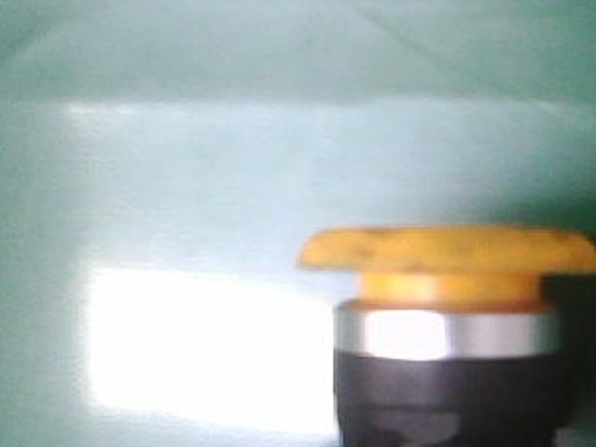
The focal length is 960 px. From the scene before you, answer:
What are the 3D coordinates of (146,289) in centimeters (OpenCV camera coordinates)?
(-2.3, 1.0, 14.9)

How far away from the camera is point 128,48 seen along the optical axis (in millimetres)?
155

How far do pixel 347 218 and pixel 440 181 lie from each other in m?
0.015

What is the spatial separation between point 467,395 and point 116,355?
2.69 inches

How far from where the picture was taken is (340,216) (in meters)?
0.143

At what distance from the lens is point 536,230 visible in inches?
4.11

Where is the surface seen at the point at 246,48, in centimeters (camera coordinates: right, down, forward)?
(-0.8, -2.6, 15.0)

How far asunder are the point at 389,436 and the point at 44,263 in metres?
0.074

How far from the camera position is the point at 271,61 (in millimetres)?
148

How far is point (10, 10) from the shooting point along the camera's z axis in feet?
0.527

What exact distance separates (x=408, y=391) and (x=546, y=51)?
0.204 feet

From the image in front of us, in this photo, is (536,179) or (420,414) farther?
(536,179)

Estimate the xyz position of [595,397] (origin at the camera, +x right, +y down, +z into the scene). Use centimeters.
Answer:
(4.1, 2.4, 13.0)

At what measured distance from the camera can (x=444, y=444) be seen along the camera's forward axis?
9.8cm

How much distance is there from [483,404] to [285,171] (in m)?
0.059

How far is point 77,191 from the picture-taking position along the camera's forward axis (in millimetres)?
154

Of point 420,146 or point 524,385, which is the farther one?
point 420,146

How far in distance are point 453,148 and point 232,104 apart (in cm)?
3.4

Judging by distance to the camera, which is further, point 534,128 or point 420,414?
point 534,128

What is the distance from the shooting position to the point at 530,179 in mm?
136

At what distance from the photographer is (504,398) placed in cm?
9.8
